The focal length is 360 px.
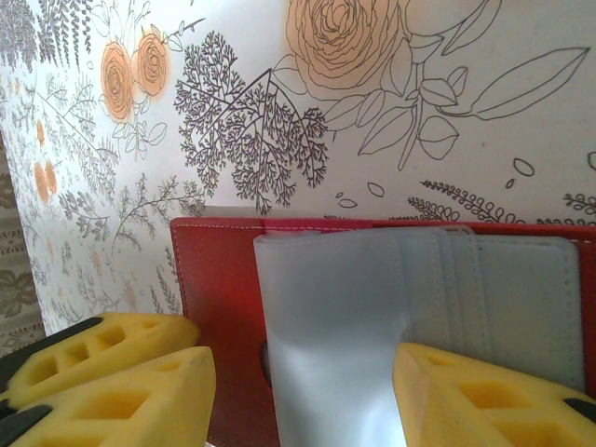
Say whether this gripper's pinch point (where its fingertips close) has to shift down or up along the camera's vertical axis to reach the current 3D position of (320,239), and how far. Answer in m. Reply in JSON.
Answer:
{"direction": "up", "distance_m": 0.031}

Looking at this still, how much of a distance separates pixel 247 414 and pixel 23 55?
34.0cm

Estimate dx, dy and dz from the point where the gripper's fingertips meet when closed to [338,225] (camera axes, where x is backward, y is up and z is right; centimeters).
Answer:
(-1.0, 3.5, 1.0)

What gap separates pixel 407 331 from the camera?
0.297 ft

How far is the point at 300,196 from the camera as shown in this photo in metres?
0.116

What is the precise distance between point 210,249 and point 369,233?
7.5 cm

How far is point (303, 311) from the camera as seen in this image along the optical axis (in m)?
0.102

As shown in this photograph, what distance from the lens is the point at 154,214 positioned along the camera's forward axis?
0.622 ft

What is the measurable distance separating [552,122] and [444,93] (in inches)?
0.87

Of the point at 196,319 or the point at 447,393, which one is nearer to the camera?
the point at 447,393

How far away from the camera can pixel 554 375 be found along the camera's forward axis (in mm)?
73

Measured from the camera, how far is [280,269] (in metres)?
0.105

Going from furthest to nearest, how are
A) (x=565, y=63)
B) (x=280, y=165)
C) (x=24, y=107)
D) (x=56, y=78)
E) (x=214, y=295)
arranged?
(x=24, y=107) → (x=56, y=78) → (x=214, y=295) → (x=280, y=165) → (x=565, y=63)

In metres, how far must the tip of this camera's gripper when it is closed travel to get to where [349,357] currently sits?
0.014

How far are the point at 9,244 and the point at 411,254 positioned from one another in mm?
603

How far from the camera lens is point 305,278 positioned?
0.100 meters

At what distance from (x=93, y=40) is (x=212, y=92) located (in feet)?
0.385

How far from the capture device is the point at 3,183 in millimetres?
494

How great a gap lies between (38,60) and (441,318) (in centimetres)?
33.8

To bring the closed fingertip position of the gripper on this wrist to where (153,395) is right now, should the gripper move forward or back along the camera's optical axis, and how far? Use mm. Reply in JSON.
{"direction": "back", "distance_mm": 25}

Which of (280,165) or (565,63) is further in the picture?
(280,165)

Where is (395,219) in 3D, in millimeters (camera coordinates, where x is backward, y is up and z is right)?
(-94, 1, 24)

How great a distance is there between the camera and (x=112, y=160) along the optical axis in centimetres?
21.4

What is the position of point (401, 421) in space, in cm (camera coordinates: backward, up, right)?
(-9.1, -5.0, 2.6)

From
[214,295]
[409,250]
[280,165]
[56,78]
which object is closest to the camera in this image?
[409,250]

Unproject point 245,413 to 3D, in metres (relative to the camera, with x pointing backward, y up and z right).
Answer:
(-0.153, -0.080, -0.023)

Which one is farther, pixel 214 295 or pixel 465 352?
pixel 214 295
